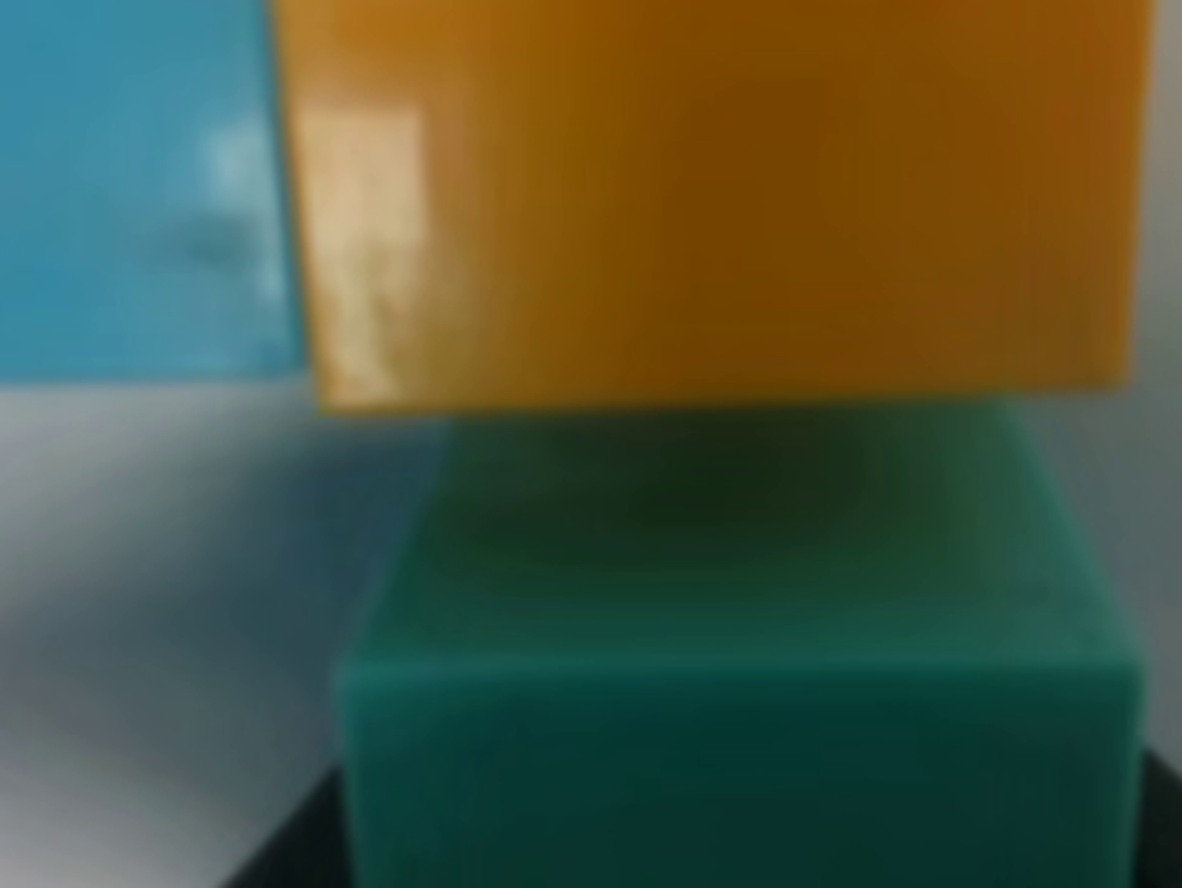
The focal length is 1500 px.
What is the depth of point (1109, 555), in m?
0.111
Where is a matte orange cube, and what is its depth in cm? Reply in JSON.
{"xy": [710, 77], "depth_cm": 6.8}
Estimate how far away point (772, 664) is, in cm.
7.2
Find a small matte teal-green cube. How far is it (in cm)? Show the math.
Location: (735, 748)
Endpoints: (342, 685), (1141, 685)
Size in the image = 1141 − 342 = 799 px
True size ≈ 3.9 cm
Distance from the camera = focal length × true size ÷ size in the image = 1500 × 3.9 ÷ 799 = 7.3 cm
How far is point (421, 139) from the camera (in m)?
0.069
